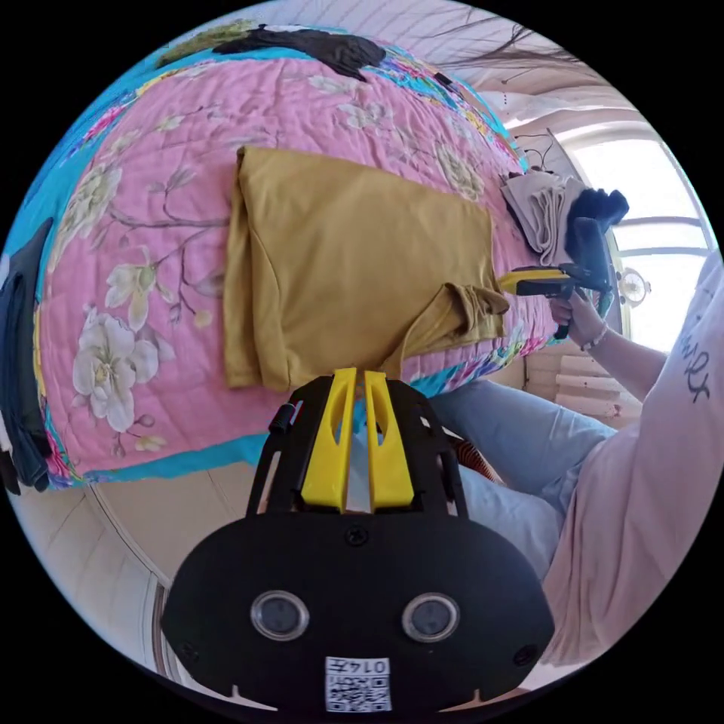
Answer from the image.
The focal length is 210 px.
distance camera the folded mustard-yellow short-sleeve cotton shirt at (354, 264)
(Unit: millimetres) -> 252 mm
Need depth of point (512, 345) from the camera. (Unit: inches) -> 19.7 in
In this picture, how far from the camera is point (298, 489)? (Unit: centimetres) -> 6.1 cm
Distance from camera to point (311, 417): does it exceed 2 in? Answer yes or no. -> yes
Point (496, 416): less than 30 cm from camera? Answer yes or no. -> no
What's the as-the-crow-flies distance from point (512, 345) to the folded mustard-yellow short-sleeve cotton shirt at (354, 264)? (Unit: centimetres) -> 49.3 cm
